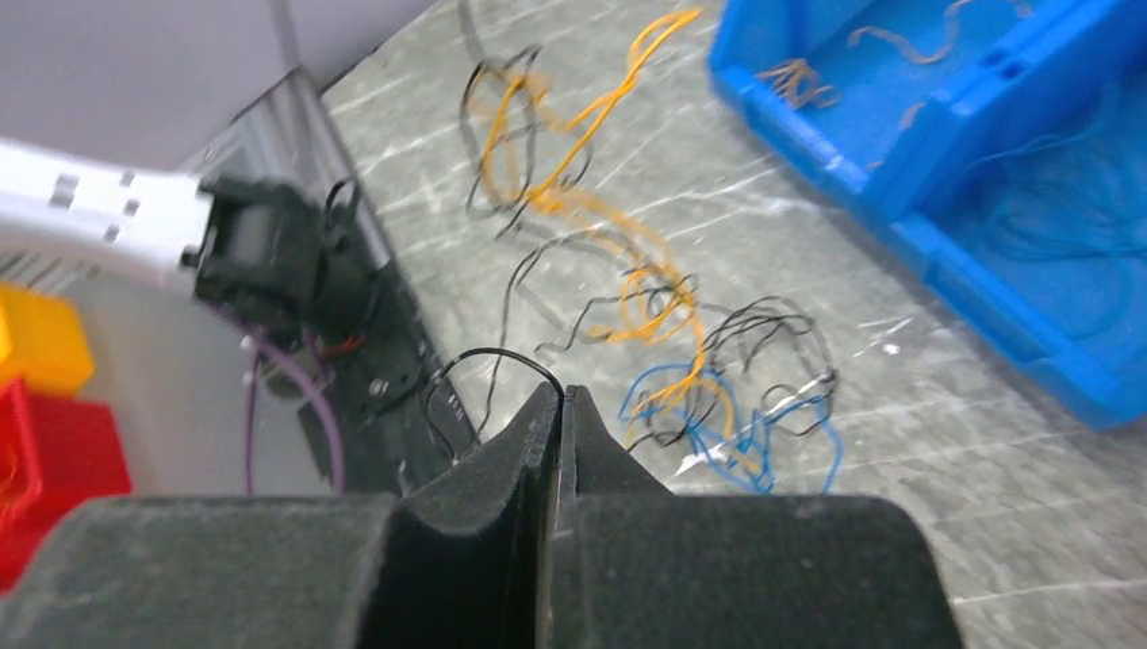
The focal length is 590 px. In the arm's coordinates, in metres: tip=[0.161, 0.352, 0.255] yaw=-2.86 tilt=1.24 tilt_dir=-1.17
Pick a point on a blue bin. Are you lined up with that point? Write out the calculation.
Blue bin: pixel (1001, 199)
Where the gripper would land if lowered vertically: (705, 478)
Error right in the picture ≈ 0.194 m
Error up in the picture ≈ 0.158 m
Picture right, in the arm's axes = (cos(yaw), sin(yaw)) = (cos(-2.86), sin(-2.86)) = (-0.961, -0.278)
Picture up, in the arm's axes = (-sin(yaw), cos(yaw)) = (0.278, -0.961)
Move = error right * picture right + error up * picture up = 0.194 * (-0.961, -0.278) + 0.158 * (0.278, -0.961) = (-0.143, -0.206) m
Goal = tip + move = (0.161, 0.352) + (-0.143, -0.206) = (0.018, 0.146) m
Length of the move = sqrt((-0.143)^2 + (-0.206)^2) = 0.251 m
Lined up (within 0.02 m)? 0.251 >= 0.02, so no
